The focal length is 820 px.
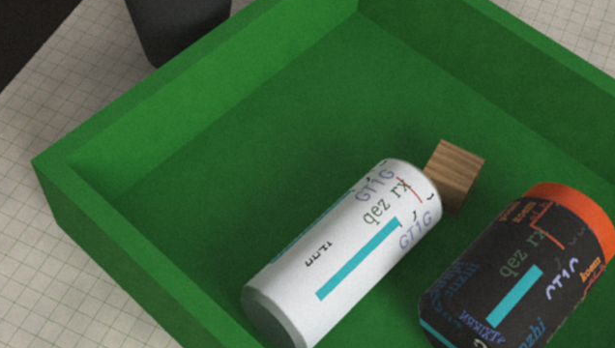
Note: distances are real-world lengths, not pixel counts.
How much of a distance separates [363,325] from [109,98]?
0.824 feet

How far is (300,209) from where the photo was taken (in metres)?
0.547

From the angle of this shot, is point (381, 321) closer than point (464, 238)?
Yes

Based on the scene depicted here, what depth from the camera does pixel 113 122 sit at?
49.1cm

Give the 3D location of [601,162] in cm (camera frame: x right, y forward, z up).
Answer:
(20.2, 56.4, 0.8)

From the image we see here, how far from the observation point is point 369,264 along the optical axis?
1.568 ft

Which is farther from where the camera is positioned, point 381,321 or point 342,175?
point 342,175

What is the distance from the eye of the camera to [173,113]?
536mm

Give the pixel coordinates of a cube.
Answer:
[453,175]

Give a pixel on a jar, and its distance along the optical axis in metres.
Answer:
[517,283], 0.447 metres

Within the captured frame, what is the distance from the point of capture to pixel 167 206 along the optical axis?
0.544 metres

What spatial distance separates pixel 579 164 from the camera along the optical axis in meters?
0.578

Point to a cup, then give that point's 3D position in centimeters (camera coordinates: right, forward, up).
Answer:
(174, 4), at (-8.7, 53.3, 11.1)

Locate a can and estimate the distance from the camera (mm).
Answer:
(341, 256), 470 mm

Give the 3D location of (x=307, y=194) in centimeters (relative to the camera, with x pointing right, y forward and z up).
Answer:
(0.0, 55.4, -1.4)

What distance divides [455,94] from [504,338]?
9.00 inches

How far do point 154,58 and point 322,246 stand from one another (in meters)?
0.217

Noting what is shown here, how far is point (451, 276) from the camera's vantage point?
0.461m

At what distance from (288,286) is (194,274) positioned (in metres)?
0.086

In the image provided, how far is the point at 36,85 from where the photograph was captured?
1.966ft
